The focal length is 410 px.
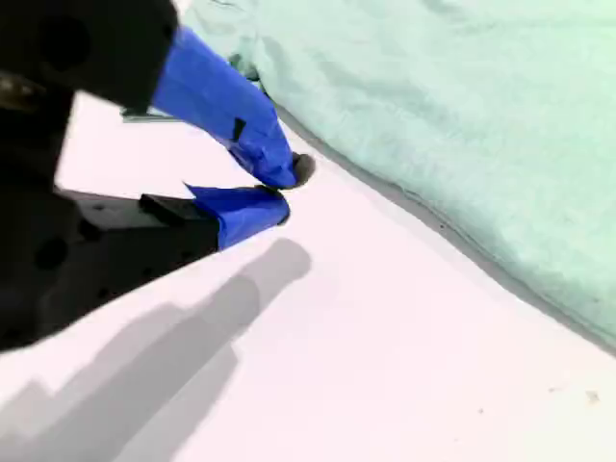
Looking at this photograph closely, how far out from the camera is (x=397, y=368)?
119mm

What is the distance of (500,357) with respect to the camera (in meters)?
0.11

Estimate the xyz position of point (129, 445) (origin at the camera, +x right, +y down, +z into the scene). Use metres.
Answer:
(-0.058, 0.071, 0.123)

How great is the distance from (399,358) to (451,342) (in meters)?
0.02

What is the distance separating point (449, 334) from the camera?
0.12 meters

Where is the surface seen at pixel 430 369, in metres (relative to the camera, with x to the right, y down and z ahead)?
(0.028, 0.045, 0.116)

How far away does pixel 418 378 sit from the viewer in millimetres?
115

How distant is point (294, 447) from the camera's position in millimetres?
111

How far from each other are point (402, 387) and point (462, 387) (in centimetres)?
1.6

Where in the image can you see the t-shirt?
[462,115]

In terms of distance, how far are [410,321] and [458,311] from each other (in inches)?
0.58

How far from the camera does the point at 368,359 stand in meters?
0.12

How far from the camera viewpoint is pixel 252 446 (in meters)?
0.11

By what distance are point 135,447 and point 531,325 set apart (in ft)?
0.39

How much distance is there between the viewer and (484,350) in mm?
116
